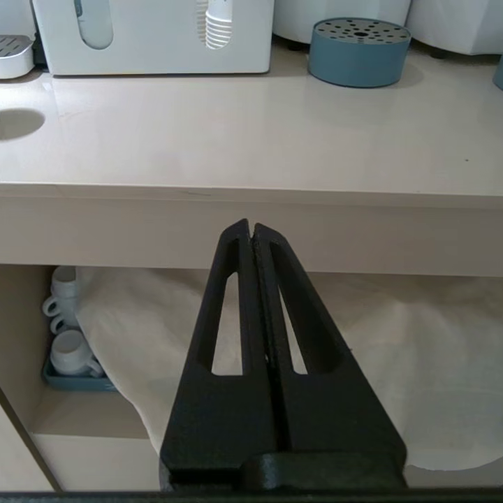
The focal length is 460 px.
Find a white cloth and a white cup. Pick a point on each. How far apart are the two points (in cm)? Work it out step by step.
White cloth: at (427, 325), depth ≈ 66.0 cm
White cup: at (73, 360), depth ≈ 75.4 cm
Difference in the image plane ≈ 54.6 cm
Depth difference = 75.4 - 66.0 = 9.4 cm
Distance = √(difference in the image plane² + depth difference²) = √(54.6² + 9.4²) = 55.4 cm
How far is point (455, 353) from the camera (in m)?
0.680
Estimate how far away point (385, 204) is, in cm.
39.1
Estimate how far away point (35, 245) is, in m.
0.444
